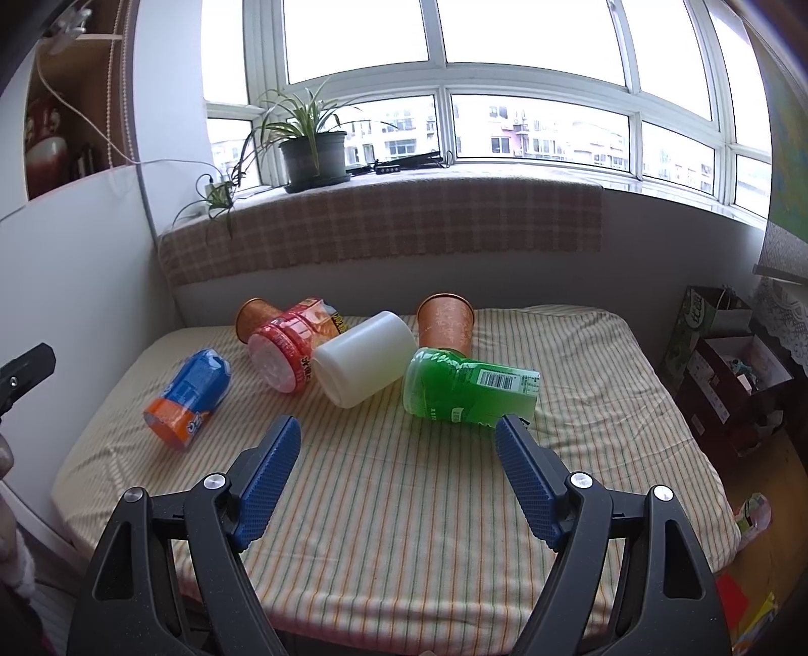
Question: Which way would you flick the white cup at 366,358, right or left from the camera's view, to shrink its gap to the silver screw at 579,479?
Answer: right

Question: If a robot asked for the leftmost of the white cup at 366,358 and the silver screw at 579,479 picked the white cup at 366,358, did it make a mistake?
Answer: no

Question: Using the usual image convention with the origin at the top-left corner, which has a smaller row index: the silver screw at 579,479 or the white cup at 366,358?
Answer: the white cup

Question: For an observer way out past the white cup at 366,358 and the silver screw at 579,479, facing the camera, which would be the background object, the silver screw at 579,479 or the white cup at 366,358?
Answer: the silver screw

